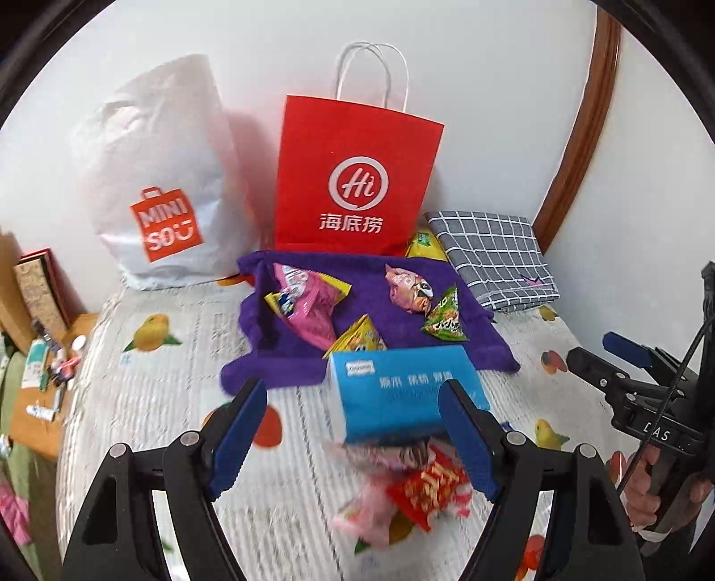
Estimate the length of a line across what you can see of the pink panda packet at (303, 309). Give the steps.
Physical span ≈ 7.7 cm
Edges: (301, 338), (307, 270)
Span in pixels = √((307 - 301)² + (338 - 270)²) = 68 px
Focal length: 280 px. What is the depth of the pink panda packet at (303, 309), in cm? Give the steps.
Depth = focal length · physical span / span in pixels = 280 · 7.7 / 68 = 31.7 cm
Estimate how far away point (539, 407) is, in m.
0.313
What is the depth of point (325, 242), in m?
0.418
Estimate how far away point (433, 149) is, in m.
0.340
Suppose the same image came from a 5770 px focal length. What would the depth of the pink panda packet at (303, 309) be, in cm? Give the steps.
Depth = focal length · physical span / span in pixels = 5770 · 7.7 / 68 = 653.4 cm
